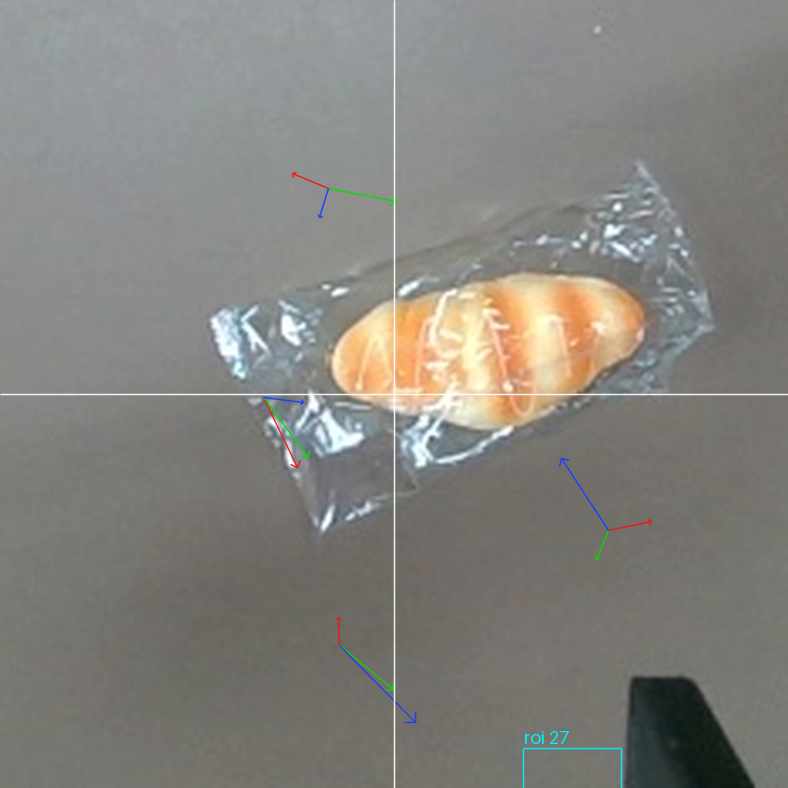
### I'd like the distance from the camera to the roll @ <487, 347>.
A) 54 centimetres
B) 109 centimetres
A

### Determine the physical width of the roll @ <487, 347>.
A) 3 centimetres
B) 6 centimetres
B

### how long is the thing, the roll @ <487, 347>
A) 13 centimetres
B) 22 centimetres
A

